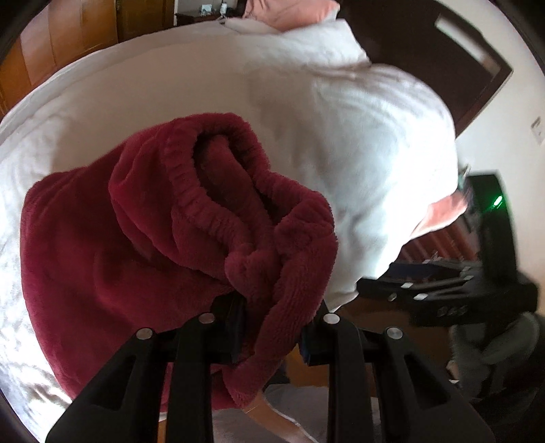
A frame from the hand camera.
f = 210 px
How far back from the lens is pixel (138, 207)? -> 10.5 centimetres.
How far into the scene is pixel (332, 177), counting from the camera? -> 28.1 centimetres.
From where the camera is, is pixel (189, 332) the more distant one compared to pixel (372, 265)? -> No.
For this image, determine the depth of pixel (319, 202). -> 9.3 centimetres.
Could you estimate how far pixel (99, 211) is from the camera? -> 13.2 centimetres.
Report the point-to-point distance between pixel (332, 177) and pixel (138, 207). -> 24.8 centimetres.
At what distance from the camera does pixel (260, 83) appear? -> 33.2 centimetres.
